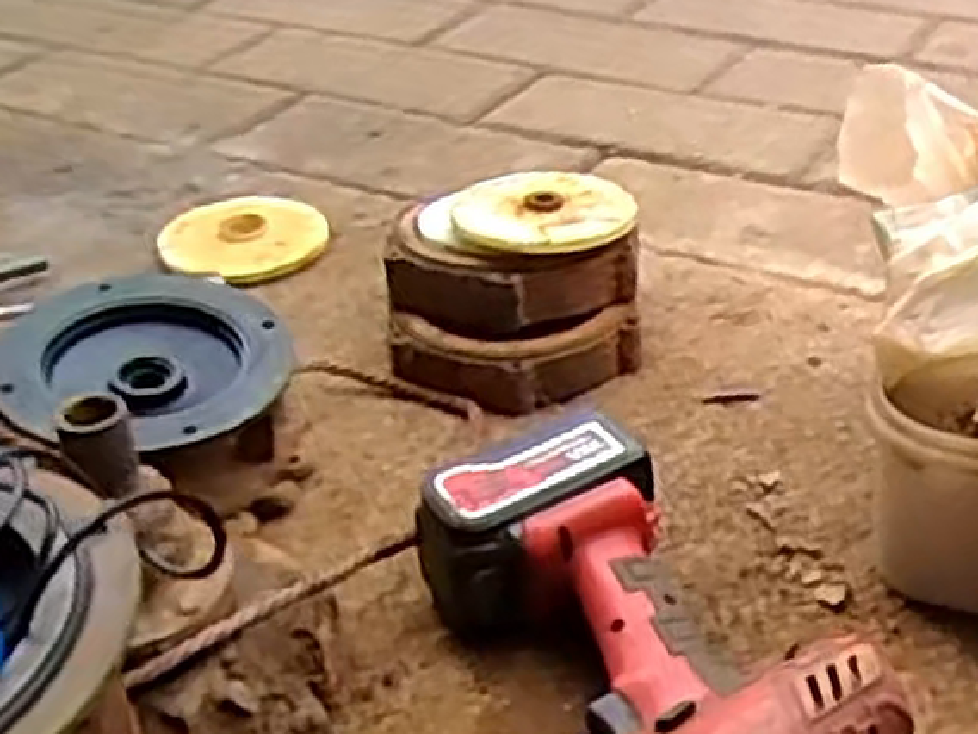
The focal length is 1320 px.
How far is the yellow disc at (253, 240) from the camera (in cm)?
92.1
